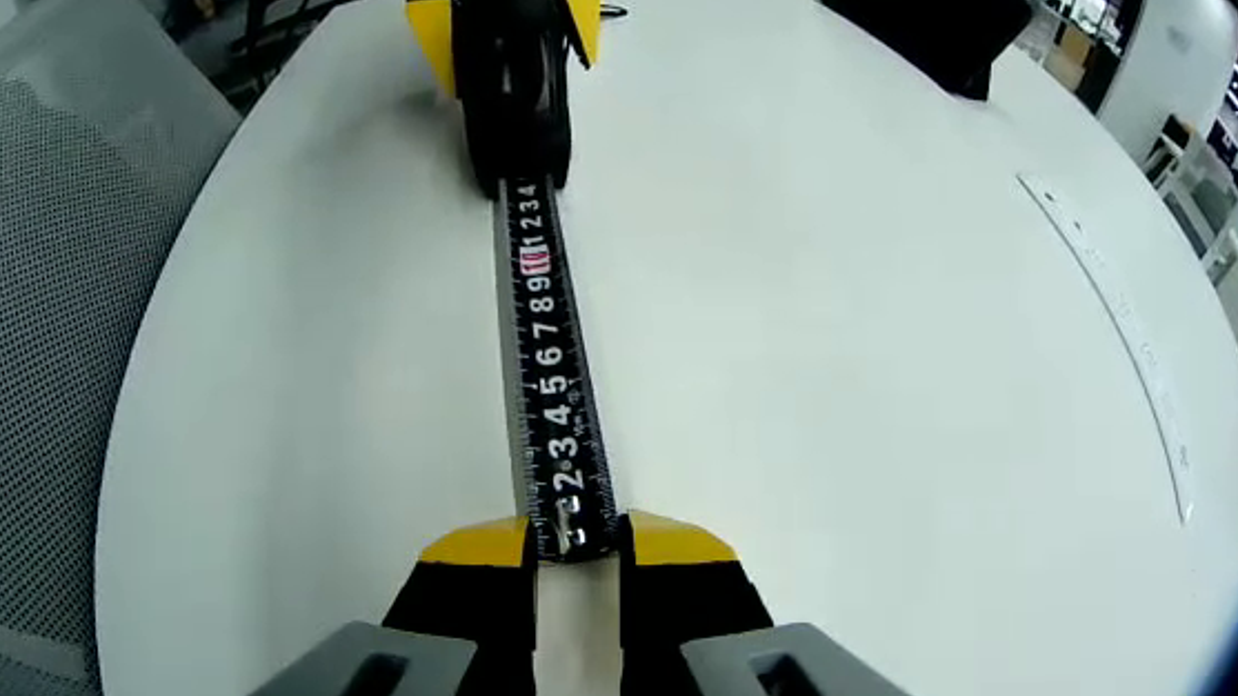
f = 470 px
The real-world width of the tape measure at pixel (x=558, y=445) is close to 25 millimeters.
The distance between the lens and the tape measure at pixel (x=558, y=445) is 129 millimeters.
